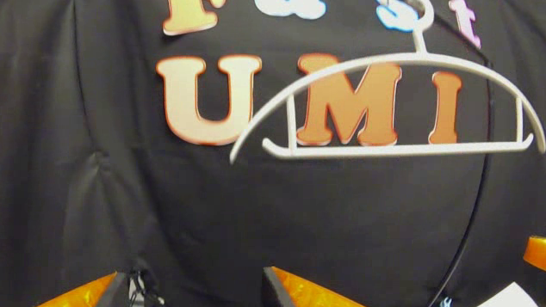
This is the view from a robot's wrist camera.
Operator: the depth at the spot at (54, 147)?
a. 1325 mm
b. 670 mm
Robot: b
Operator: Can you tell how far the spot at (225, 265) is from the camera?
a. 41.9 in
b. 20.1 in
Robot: a
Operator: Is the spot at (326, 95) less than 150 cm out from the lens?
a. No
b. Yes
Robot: b
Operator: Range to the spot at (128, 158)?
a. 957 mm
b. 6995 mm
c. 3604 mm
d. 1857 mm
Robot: a
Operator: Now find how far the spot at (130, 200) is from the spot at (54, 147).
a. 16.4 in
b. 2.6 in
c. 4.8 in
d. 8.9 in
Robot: a
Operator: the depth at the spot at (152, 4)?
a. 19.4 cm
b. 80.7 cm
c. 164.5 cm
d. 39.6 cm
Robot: b
